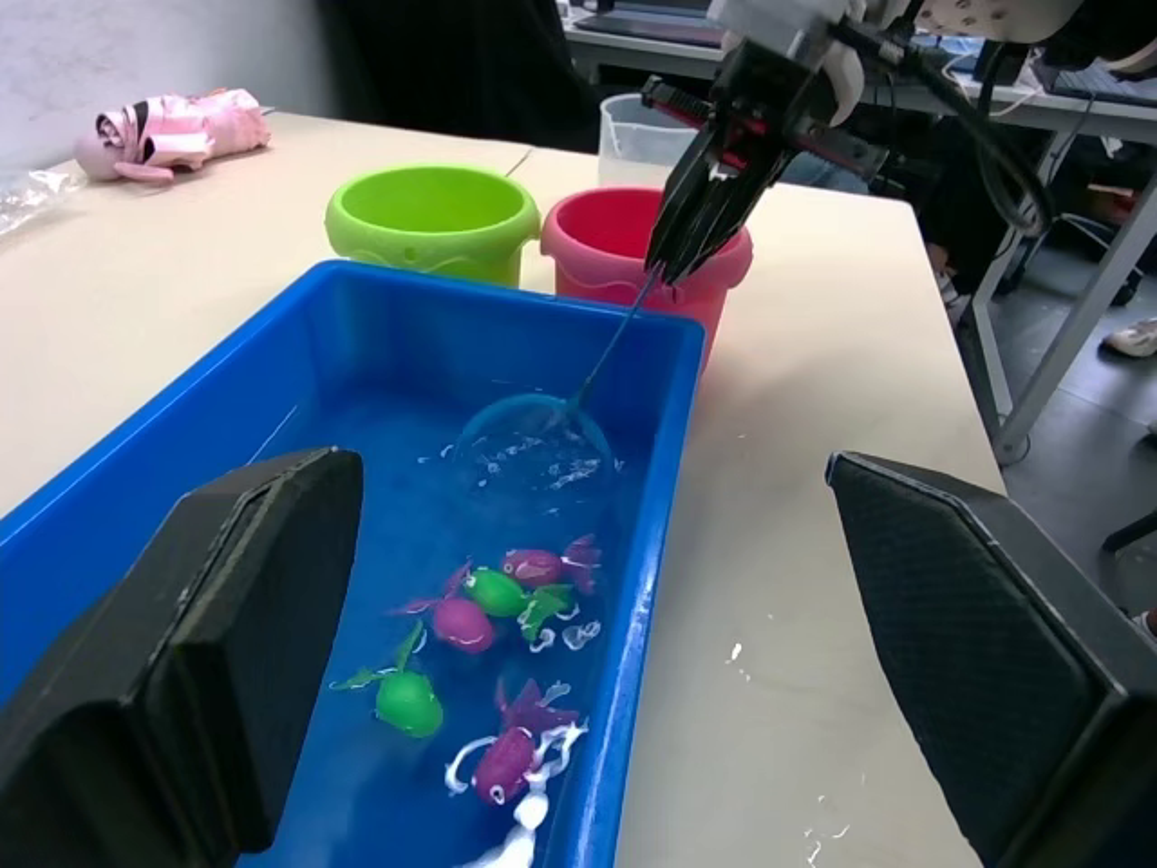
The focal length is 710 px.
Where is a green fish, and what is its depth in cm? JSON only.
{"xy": [407, 704], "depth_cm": 22.0}
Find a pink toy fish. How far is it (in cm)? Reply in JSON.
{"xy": [536, 568], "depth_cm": 27.7}
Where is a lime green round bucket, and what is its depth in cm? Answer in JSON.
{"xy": [416, 235], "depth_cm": 36.0}
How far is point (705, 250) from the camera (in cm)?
32.3
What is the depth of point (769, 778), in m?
0.241
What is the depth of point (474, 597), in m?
0.261
